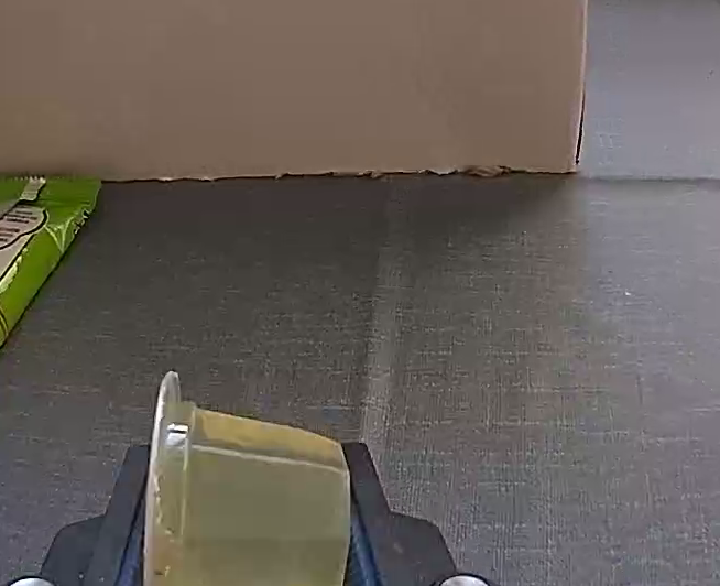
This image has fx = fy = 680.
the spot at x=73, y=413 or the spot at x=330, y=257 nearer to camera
The spot at x=73, y=413 is closest.
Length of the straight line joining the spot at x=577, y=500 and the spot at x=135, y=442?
Best guess: 121 mm.
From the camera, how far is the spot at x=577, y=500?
It's about 159 mm away.
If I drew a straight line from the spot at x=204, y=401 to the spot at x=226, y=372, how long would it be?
Around 11 mm.
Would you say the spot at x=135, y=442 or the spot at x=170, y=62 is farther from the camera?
Farther: the spot at x=170, y=62
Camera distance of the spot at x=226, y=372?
Roughly 195 mm from the viewpoint.
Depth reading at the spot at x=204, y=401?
Depth: 189 mm.
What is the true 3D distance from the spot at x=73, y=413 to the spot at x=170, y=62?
Approximately 124 mm.
